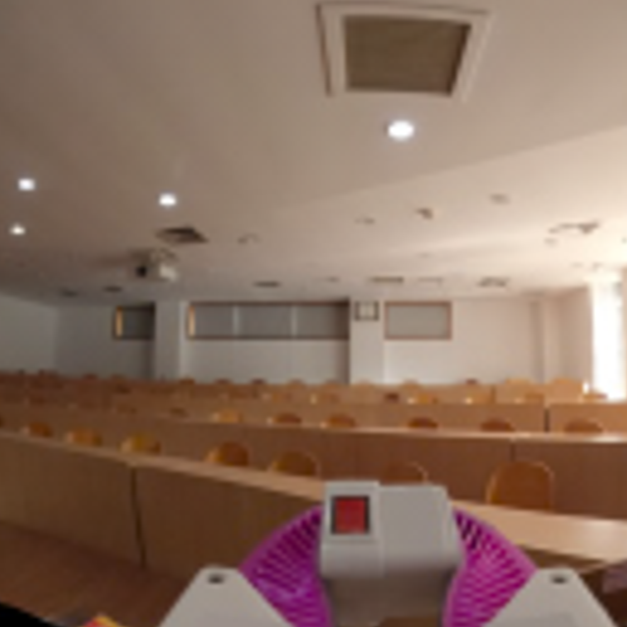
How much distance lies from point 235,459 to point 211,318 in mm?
4895

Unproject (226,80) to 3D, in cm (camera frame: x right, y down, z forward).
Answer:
(-37.7, -90.4, 145.4)

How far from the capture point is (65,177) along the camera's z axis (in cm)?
214.5

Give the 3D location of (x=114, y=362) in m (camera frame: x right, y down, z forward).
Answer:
(-3.883, 0.846, 7.511)

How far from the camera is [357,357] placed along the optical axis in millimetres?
6975

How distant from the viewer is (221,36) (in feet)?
3.877

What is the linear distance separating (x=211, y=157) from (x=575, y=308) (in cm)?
594.2

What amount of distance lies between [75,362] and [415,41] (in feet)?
27.755

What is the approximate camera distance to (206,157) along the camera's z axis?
2.140m

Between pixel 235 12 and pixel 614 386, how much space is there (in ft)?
20.829

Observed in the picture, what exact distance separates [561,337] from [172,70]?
684.7cm

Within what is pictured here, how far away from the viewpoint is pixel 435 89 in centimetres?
147.5

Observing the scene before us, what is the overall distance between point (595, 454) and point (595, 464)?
2.44 inches

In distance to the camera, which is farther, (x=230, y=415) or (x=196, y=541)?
(x=230, y=415)

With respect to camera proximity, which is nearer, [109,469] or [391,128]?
[391,128]

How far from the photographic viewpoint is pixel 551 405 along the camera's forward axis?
120.92 inches

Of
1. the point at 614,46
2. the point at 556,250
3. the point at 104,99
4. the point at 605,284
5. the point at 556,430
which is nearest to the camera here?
the point at 614,46

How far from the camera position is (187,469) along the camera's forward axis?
241.5 cm

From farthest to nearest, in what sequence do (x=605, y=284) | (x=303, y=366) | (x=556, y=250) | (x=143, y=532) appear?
(x=303, y=366)
(x=605, y=284)
(x=556, y=250)
(x=143, y=532)

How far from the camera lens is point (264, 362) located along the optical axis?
735.7 centimetres

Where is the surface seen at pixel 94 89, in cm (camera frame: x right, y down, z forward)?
(-93.7, -90.9, 136.7)

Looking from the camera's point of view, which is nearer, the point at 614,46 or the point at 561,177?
the point at 614,46

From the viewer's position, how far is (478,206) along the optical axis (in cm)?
280.3
